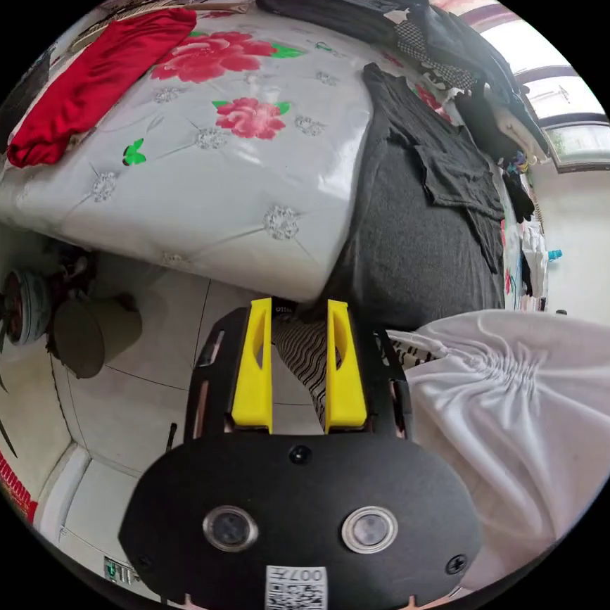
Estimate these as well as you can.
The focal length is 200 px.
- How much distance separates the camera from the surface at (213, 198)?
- 6 inches.
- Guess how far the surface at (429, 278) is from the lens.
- The camera is 10 inches from the surface at (429, 278).
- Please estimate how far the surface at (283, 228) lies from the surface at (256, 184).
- Best guess: 2 inches.
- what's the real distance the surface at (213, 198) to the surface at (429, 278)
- Best guess: 11 inches.
